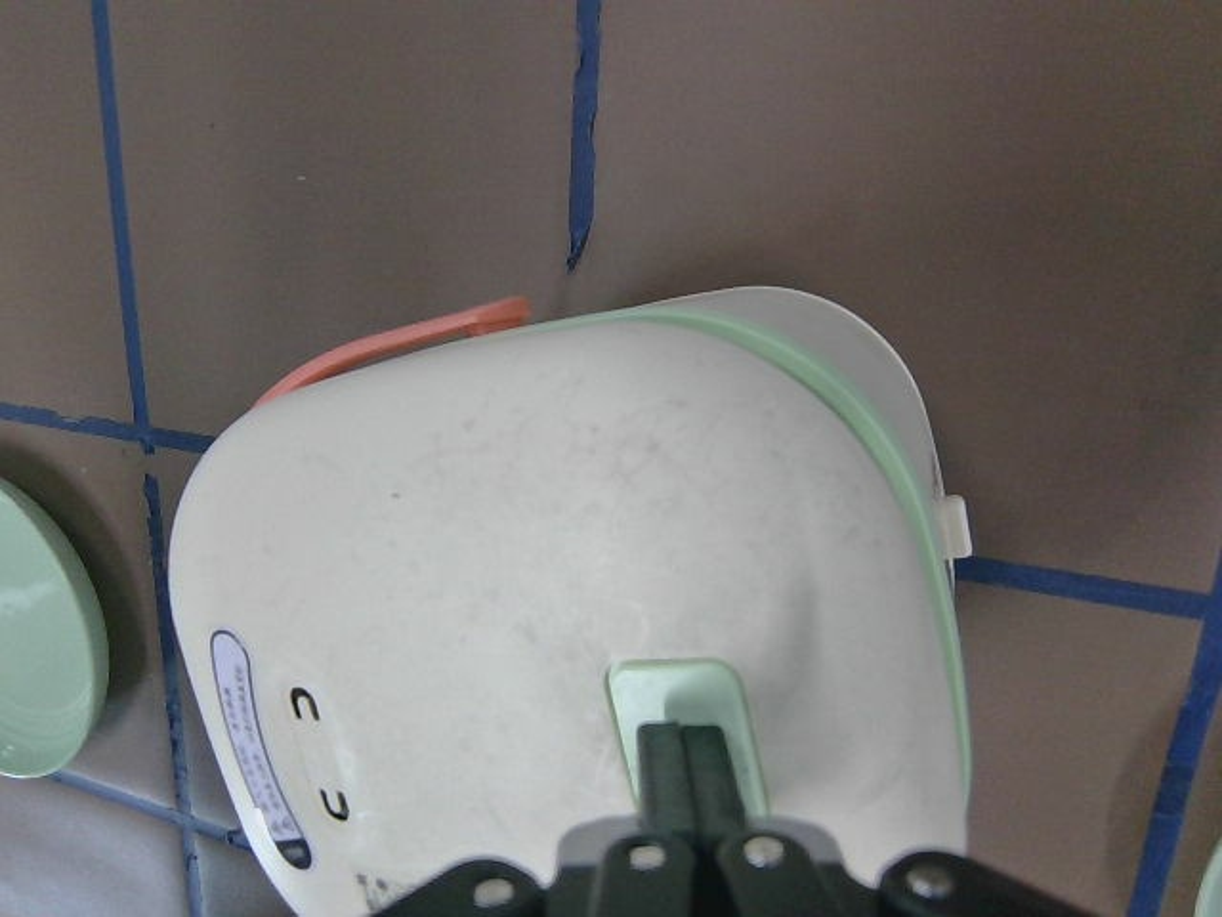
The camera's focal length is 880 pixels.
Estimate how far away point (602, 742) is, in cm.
17.1
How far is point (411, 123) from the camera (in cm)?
36.6
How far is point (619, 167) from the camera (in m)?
0.341
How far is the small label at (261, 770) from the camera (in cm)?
22.7
